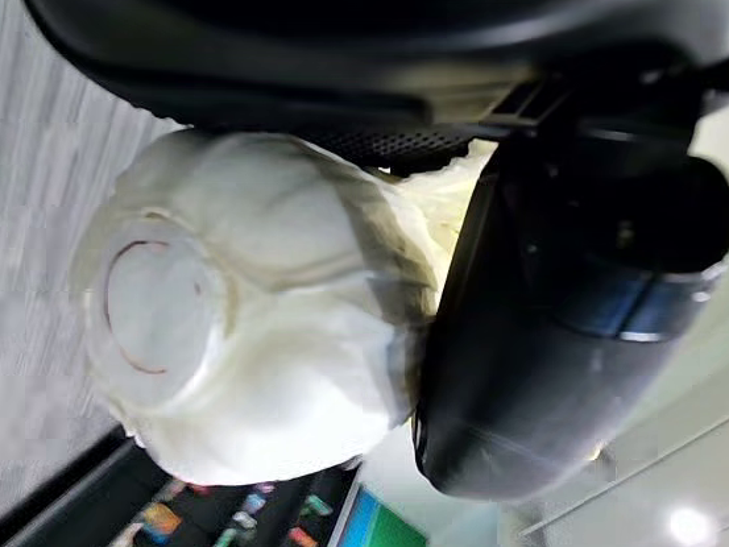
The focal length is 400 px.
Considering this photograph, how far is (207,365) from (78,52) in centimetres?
5.4

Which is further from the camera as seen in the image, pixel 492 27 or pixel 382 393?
pixel 382 393

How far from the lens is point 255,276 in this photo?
0.231 ft

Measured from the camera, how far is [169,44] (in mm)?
49

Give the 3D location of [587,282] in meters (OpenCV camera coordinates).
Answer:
(0.027, 0.001, 0.047)

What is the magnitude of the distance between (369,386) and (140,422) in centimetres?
4.3

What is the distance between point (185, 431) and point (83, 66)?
2.51 inches

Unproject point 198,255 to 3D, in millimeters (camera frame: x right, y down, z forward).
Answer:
(-29, -3, 71)

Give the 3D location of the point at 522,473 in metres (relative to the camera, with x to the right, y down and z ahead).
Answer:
(0.028, 0.035, 0.067)

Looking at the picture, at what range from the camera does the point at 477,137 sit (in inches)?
2.90

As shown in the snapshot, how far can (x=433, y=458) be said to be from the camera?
0.247 feet

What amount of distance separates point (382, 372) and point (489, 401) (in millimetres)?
21

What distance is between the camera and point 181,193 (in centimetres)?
7.5

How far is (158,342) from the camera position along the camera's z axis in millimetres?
72

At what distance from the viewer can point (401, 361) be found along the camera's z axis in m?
0.077

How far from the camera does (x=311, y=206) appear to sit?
0.247 ft

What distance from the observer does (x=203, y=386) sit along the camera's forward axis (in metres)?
0.069

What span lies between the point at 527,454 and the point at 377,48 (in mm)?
64

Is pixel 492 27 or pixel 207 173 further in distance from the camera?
pixel 207 173

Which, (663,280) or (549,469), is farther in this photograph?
(549,469)

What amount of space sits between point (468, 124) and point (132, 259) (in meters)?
0.064
